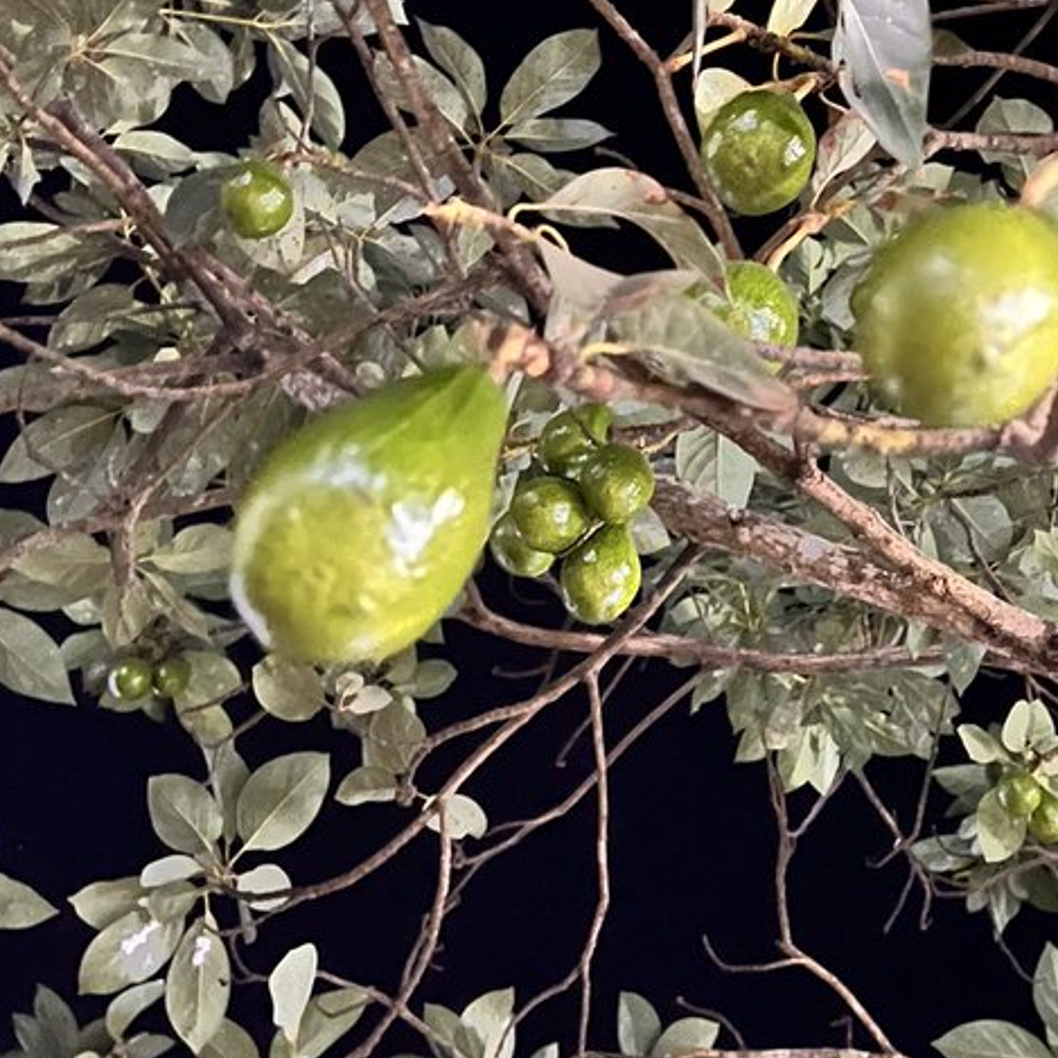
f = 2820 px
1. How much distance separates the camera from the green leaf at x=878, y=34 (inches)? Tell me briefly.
The depth is 37.1 inches.
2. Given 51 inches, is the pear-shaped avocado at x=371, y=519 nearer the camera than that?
yes
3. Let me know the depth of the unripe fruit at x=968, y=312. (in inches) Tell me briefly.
30.6 inches or so.
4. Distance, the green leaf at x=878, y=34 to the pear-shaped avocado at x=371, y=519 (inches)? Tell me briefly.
I get 10.3 inches.
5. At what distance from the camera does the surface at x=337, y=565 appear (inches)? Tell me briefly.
31.4 inches, roughly.
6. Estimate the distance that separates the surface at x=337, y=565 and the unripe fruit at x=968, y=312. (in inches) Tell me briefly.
approx 7.5 inches
